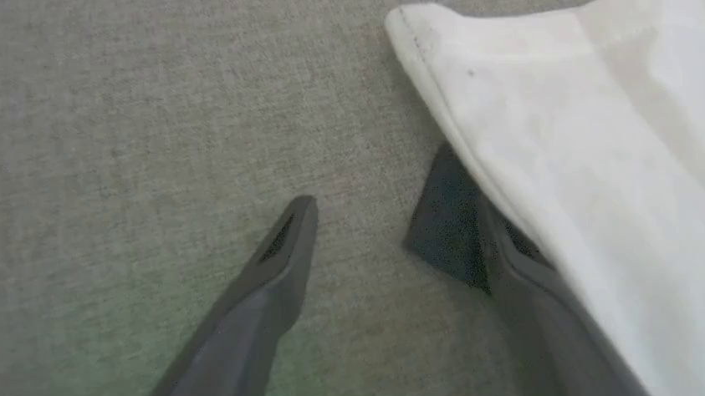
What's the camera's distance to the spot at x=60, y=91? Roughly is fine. 105 mm.
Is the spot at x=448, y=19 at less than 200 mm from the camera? Yes.
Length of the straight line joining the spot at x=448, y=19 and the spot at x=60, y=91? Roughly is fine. 103 mm.
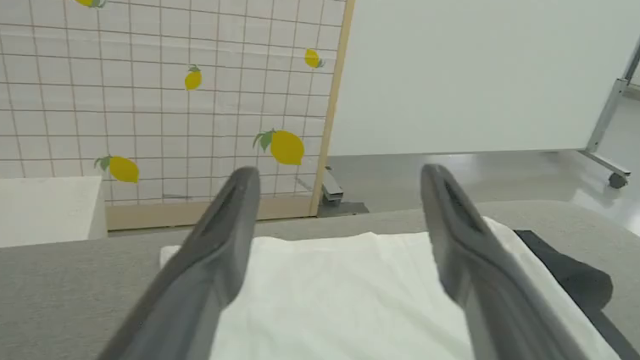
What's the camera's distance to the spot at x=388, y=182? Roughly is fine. 1332 mm.
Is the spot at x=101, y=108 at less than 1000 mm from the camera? Yes.
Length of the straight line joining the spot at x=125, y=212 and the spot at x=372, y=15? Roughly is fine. 743 mm.
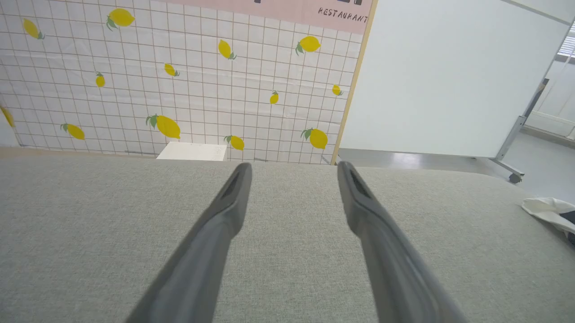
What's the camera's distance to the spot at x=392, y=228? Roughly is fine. 74 mm.
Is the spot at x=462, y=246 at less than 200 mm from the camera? No.
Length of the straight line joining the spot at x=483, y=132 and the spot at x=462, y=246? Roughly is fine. 1360 mm.
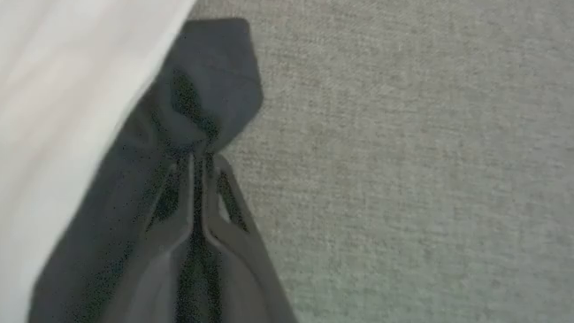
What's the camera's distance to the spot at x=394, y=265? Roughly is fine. 106 mm.
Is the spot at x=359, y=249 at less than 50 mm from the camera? No.
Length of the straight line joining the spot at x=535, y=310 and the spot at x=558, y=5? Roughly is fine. 91 mm.
